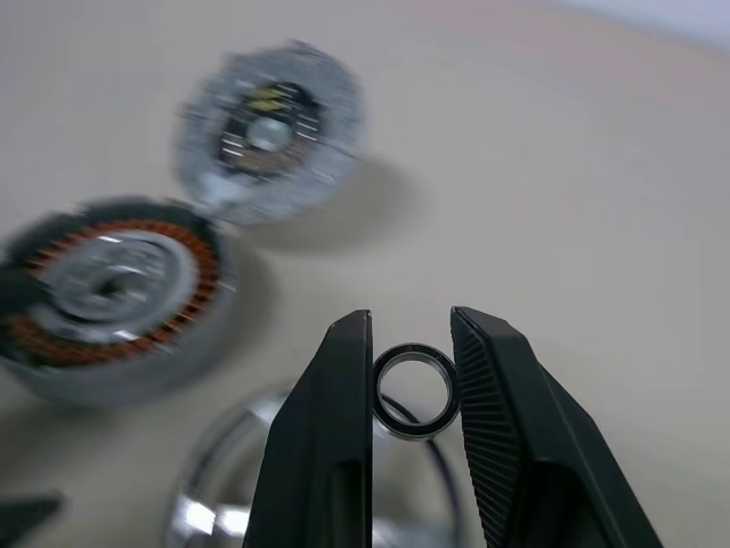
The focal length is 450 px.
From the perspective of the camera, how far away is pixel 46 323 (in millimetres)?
162

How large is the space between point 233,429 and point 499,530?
118 millimetres

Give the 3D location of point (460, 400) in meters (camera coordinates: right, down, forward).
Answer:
(0.019, 0.024, 0.089)

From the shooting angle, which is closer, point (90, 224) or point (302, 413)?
point (302, 413)

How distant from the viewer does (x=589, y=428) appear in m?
0.064

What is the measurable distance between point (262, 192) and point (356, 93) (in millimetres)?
59

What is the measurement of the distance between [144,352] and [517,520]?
5.39 inches

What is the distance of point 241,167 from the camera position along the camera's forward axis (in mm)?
200

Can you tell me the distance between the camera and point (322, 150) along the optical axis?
0.192m

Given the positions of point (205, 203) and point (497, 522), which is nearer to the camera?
point (497, 522)

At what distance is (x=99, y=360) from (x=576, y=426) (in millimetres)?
153

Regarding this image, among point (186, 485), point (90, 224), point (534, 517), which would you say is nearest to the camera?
point (534, 517)

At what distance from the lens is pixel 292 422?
2.60 inches

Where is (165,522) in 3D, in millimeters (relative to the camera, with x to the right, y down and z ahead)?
(-64, 79, 142)

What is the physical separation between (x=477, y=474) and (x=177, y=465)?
4.66 inches

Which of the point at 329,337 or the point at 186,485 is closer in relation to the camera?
the point at 329,337

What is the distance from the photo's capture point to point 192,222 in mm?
200

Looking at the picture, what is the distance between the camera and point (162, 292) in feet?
0.573

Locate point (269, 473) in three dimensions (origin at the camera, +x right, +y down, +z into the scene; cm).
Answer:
(-1.3, 2.7, 6.0)

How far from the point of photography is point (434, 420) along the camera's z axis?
0.342 ft

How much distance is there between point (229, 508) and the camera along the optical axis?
0.146 m

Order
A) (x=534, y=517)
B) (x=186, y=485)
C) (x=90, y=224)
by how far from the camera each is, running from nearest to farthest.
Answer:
(x=534, y=517) → (x=186, y=485) → (x=90, y=224)

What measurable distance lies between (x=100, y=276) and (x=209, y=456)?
84 millimetres
